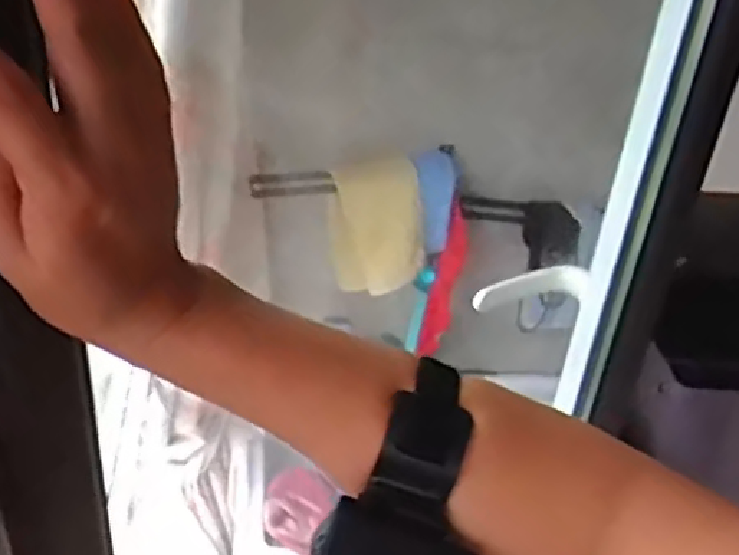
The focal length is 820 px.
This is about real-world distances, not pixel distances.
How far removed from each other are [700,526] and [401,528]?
0.126 m

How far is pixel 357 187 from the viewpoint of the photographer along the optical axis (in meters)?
1.504

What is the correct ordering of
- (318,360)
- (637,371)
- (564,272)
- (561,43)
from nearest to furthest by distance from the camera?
(318,360) < (564,272) < (561,43) < (637,371)

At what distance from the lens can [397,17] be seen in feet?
5.098

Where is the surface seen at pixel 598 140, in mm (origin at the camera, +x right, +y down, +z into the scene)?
(395, -236, 1411)

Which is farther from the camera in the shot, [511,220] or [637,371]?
[637,371]

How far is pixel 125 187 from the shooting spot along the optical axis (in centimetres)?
31.5

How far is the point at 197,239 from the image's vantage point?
1.195 metres

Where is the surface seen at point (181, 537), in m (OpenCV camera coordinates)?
(-0.375, 0.518, 1.632)

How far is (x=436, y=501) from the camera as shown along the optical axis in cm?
36.0

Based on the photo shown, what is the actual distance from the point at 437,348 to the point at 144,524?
0.688m

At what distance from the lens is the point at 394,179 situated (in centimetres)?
151.4

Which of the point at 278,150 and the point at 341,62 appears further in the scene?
the point at 278,150

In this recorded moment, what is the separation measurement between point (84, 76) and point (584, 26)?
111.5 cm

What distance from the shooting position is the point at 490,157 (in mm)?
1609

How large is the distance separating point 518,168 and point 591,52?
0.321m

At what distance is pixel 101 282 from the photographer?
315 millimetres

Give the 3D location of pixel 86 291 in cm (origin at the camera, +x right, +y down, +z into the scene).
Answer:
(-10.9, 0.5, 31.8)

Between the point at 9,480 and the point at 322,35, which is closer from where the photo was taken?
the point at 9,480

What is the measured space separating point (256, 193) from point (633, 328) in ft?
2.973

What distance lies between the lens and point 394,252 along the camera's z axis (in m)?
1.560

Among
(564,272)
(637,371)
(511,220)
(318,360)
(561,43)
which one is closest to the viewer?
(318,360)

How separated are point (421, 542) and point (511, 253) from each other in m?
1.336
